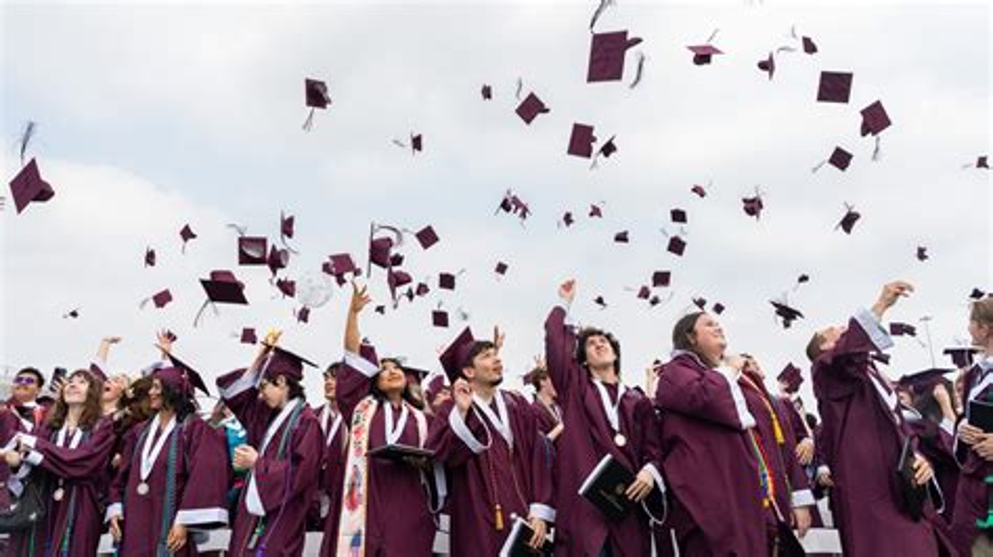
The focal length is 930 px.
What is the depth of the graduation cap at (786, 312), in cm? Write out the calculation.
Edges: (773, 300), (789, 327)
Physical size ≈ 29.3 cm
Size in pixels = √((789 − 773)² + (327 − 300)²) = 31 px
Depth = focal length × physical size ÷ size in pixels = 930 × 29.3 ÷ 31 = 879.0 cm
